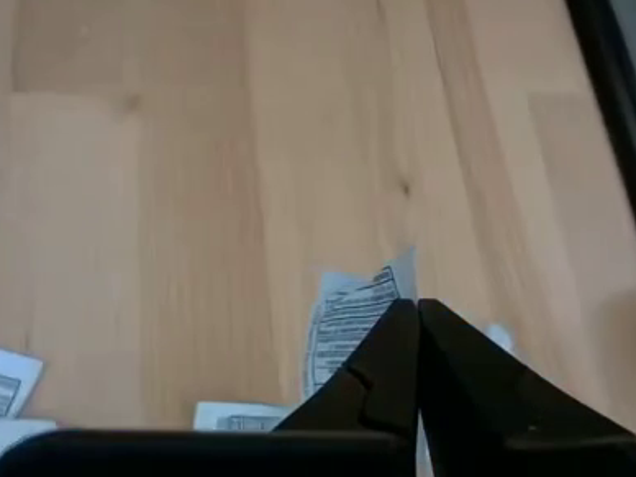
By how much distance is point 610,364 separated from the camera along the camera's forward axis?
0.226 m

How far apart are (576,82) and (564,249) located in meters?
0.102

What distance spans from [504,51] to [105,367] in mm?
240

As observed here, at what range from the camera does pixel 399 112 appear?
245 mm

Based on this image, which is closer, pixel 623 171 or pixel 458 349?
pixel 458 349

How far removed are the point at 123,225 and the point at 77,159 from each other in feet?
0.103

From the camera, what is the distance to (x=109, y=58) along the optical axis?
221 mm

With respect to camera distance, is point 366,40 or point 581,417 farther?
point 366,40

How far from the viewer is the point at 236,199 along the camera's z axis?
21.4 centimetres

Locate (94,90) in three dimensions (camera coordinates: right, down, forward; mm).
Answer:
(-89, -59, 215)

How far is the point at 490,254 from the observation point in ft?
0.757

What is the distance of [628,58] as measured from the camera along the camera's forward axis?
0.960ft

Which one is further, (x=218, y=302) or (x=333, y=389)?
(x=218, y=302)

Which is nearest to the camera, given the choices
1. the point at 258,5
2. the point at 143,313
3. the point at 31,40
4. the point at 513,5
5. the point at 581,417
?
the point at 581,417

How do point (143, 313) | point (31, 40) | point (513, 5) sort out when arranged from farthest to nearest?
point (513, 5), point (31, 40), point (143, 313)

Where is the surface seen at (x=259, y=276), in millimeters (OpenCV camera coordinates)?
(-22, 14, 205)

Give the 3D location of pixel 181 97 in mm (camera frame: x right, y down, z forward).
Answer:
(-56, -58, 223)

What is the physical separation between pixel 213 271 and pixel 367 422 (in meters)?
0.150

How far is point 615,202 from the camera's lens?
0.258 meters

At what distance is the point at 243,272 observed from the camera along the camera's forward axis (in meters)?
0.205

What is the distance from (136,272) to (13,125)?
2.90 inches

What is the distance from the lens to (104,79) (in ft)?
0.714

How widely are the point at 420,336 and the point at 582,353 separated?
0.569ft
